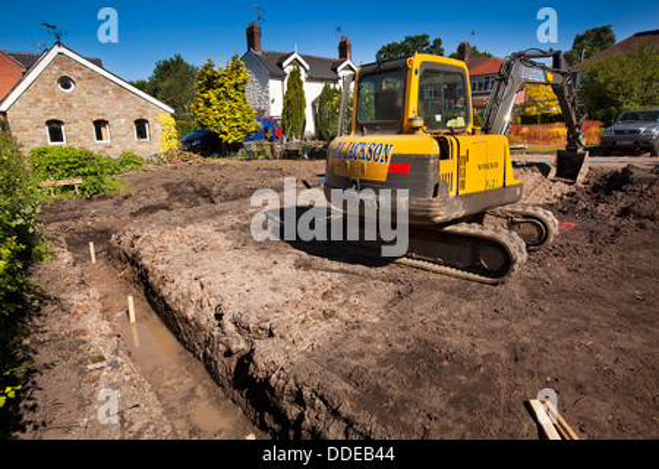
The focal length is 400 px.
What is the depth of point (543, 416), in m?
3.186
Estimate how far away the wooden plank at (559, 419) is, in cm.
316.0
